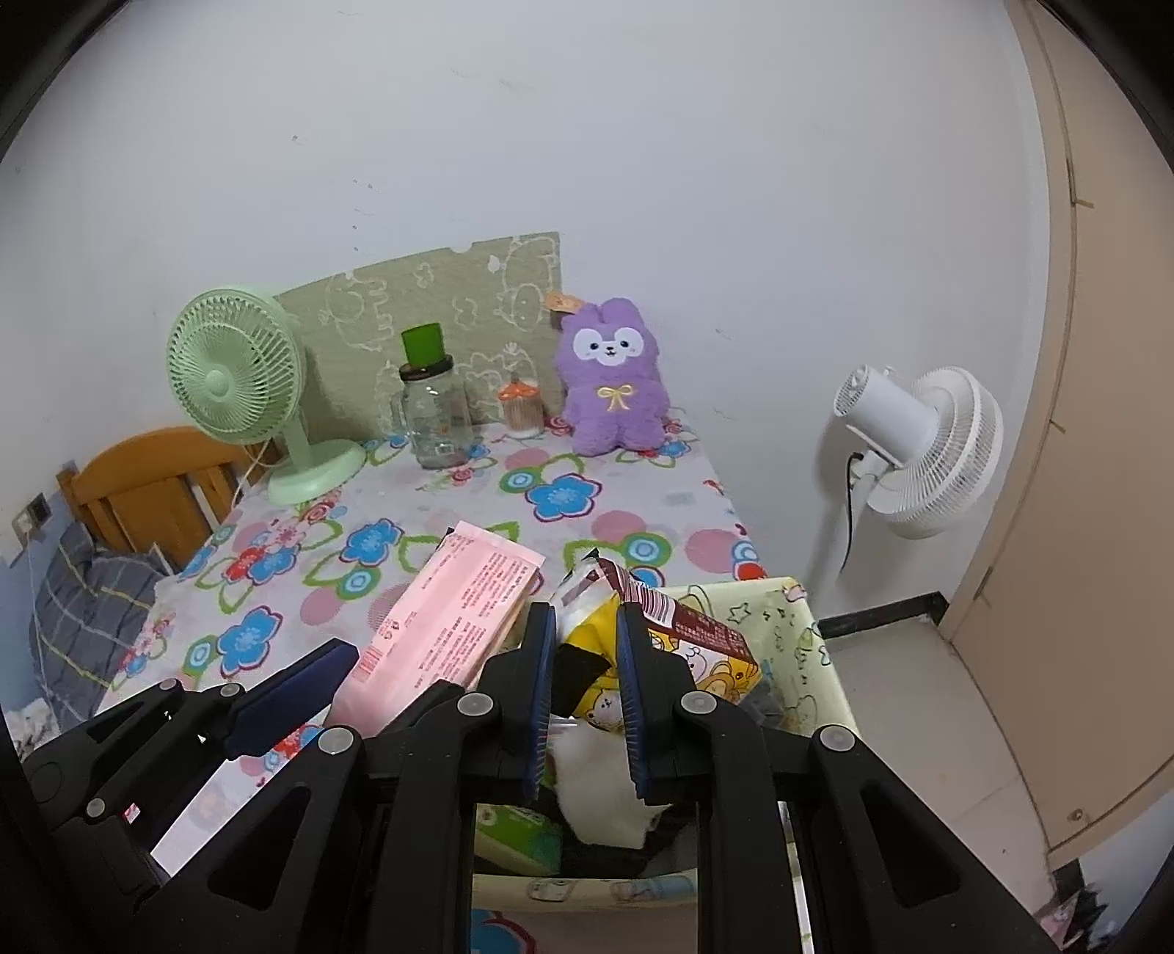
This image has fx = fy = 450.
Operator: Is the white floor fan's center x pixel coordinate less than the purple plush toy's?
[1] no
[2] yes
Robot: 1
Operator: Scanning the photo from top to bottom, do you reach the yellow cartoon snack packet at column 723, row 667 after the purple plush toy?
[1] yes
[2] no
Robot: 1
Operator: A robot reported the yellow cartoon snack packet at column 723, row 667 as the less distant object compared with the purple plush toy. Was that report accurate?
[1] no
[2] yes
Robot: 2
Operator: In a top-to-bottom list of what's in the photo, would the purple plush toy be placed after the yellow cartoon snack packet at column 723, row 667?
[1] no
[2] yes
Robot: 1
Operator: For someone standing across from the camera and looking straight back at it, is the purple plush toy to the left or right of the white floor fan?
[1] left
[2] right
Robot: 2
